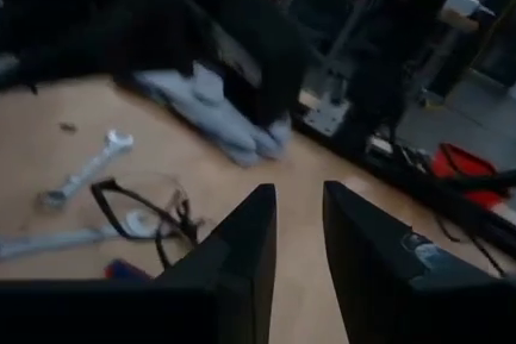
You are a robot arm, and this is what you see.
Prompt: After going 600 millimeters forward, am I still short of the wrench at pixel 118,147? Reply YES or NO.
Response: NO

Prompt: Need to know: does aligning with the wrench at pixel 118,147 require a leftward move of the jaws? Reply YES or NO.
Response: YES

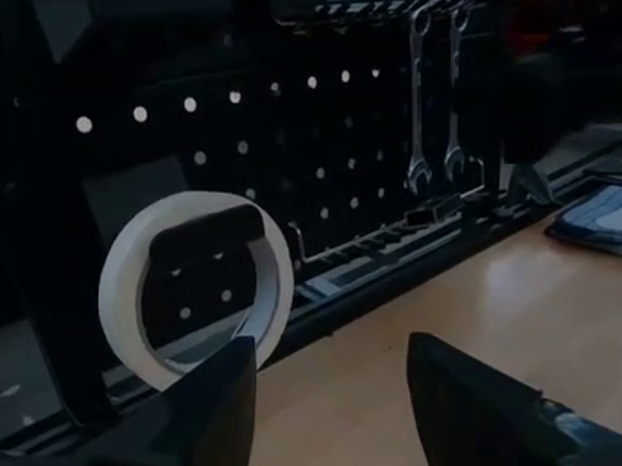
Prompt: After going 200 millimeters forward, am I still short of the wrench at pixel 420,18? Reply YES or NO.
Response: YES

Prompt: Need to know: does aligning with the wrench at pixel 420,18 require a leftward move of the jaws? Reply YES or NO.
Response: NO

